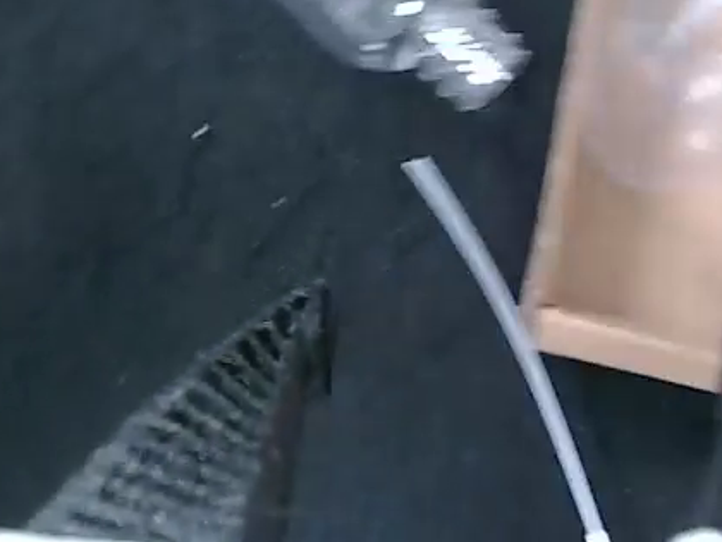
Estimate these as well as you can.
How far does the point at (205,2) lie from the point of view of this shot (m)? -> 0.190
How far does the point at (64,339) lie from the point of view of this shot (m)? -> 0.198
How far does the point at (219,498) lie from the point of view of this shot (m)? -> 0.091
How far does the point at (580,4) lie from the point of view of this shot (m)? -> 0.176
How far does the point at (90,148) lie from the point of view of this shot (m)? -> 0.196
